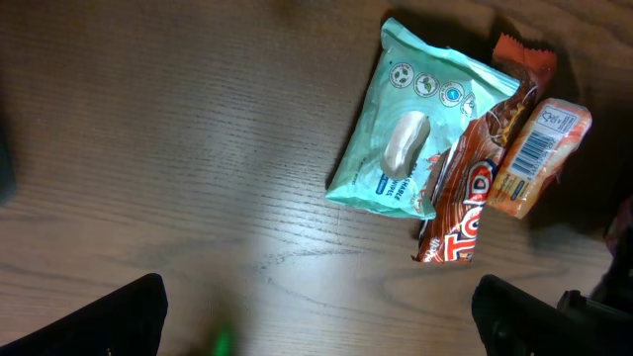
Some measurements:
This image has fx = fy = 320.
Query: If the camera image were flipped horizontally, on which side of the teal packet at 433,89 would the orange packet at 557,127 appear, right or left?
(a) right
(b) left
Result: b
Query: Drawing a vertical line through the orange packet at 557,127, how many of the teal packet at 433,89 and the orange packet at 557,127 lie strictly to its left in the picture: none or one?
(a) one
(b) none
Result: a
